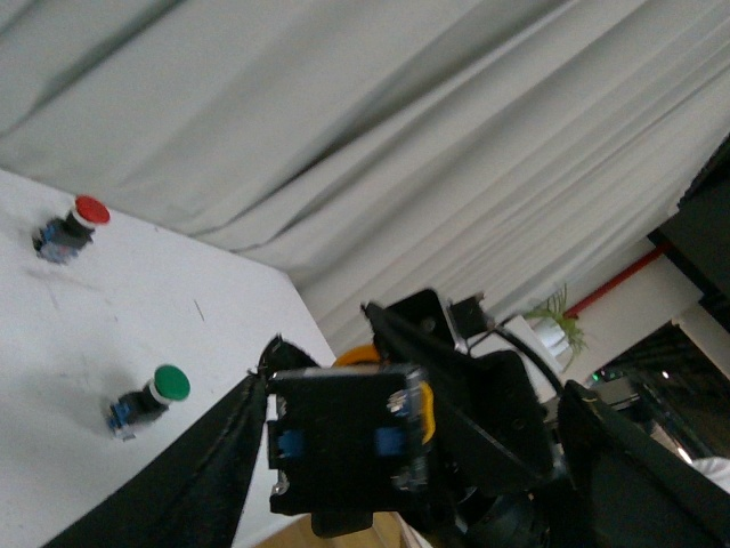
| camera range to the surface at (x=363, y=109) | 68 cm |
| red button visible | Yes |
